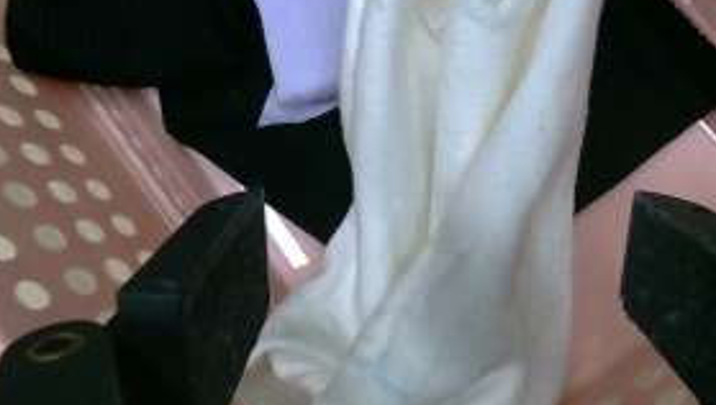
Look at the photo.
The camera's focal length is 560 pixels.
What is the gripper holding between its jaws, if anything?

The gripper's jaws are open and don't appear to be gripping anything.

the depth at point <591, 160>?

170 mm

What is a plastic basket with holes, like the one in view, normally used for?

It is normally used for holding or carrying things such as laundry.

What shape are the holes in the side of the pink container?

Round

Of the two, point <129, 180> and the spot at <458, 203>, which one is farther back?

point <129, 180>

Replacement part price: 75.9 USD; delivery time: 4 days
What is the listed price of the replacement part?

75.9 USD

